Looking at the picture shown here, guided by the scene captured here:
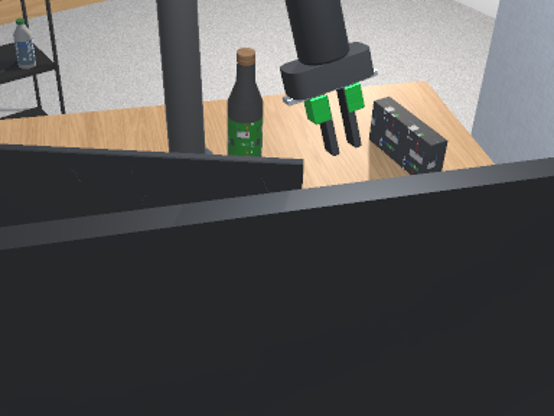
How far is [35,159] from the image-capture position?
615mm

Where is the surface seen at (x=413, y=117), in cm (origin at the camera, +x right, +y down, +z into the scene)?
(24.1, -15.9, 129.2)

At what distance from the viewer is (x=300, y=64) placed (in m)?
0.703

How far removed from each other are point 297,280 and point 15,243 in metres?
0.180

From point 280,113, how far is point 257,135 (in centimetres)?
23.2

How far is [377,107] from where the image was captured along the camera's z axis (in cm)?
133.0

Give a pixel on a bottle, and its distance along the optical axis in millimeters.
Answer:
(244, 109), 1189 millimeters

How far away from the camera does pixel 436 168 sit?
1267mm

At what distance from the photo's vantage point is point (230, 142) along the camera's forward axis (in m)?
1.242

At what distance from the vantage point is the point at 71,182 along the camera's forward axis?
24.76 inches

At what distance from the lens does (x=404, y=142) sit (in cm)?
128.9

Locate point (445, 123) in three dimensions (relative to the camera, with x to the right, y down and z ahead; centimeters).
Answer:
(33.3, -16.6, 144.3)

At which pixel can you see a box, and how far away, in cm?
(406, 137), 128.1 cm

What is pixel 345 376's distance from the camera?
57.9cm
